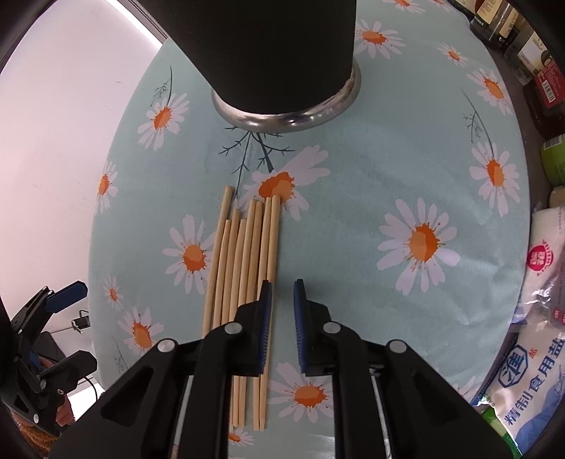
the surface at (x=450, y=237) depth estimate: 111 mm.
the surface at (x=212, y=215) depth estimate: 143 mm.
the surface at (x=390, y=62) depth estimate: 119 mm.
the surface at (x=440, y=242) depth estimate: 113 mm.
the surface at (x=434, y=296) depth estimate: 113 mm.
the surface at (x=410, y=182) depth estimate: 118 mm.
